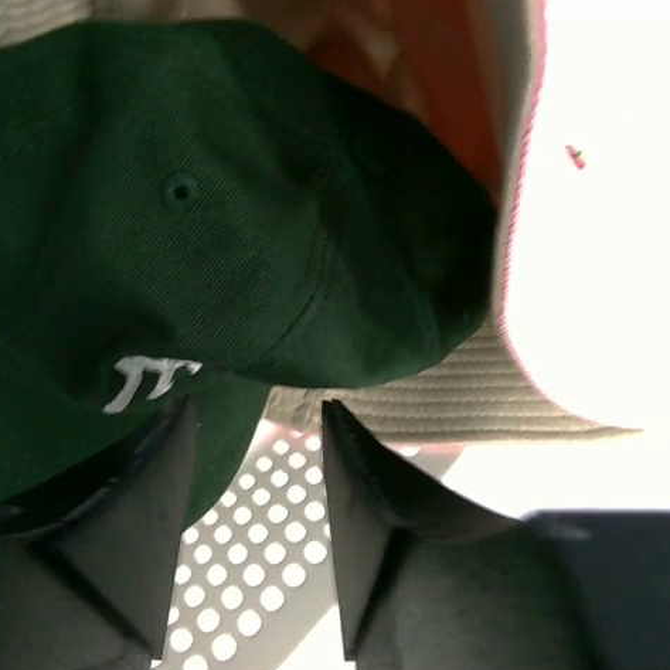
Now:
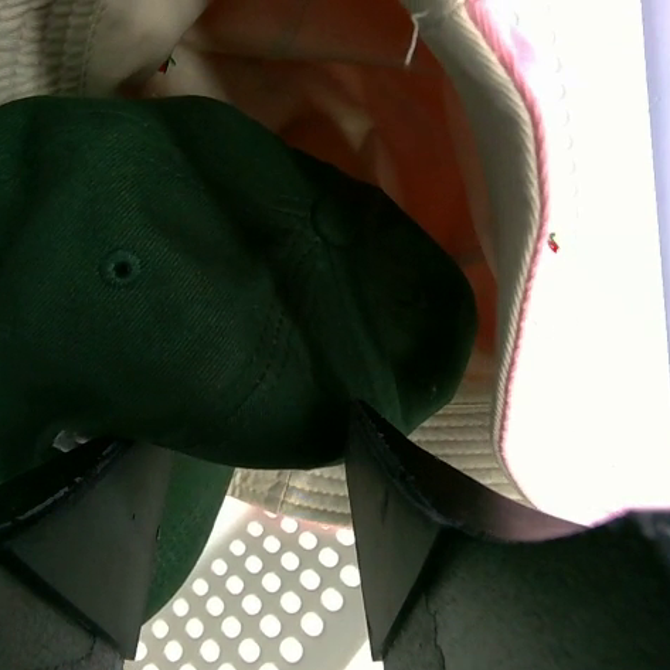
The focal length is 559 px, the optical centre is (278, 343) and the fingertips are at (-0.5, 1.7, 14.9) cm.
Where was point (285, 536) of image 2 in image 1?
[309, 453]
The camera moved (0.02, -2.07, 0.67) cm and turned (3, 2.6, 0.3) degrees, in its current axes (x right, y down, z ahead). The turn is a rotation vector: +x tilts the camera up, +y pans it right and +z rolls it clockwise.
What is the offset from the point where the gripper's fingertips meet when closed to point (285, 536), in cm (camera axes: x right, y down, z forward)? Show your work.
Same point in image 1: (309, 453)
Lens distortion: small
Corrected for the turn = (309, 453) rotated by (-3, -2.6, -0.3) degrees = (284, 483)
Parallax in y = 483 - 536 = -53 px
Pixels from centre = 483 - 343 = 140 px
Depth = (focal length * move down - pixels from centre * move ahead) / parallax = (559 * (-2.07) - 140 * 0.67) / (-53) = (-1157.13 - 93.8) / (-53) = -1250.93 / (-53) = 23.6 cm
Right of the camera = (x - centre x) * depth / focal length = (285 - 278) * 23.6 / 559 = 0.3 cm
Down from the camera = (y - centre y) * depth / focal length = (536 - 343) * 23.6 / 559 = 8.1 cm
Offset = (right, down, depth) - fingertips = (0.3, 8.1, 23.6) - (-0.5, 1.7, 14.9) = (0.8, 6.4, 8.7) cm
Between the fingers? no
